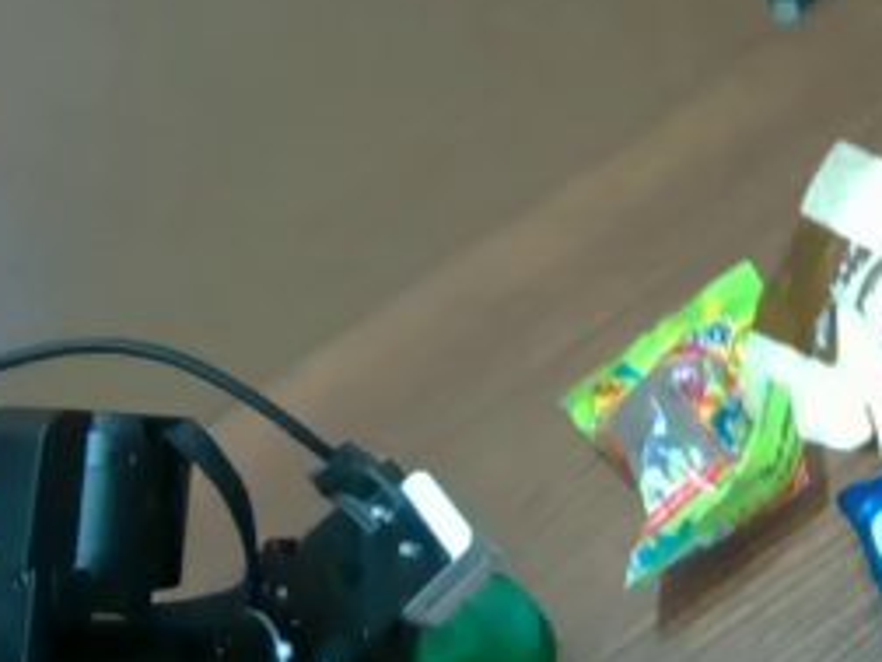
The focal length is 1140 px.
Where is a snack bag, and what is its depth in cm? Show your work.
Location: (687, 422)
Edge pixels: (607, 453), (778, 392)
Span in pixels = sqrt((778 - 607)^2 + (453 - 392)^2) = 182 px
Actual span ≈ 9.4 cm
Distance = focal length * actual span / span in pixels = 1140 * 9.4 / 182 = 58.9 cm
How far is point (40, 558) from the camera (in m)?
0.346
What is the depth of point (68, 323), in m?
0.779
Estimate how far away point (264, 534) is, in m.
0.737
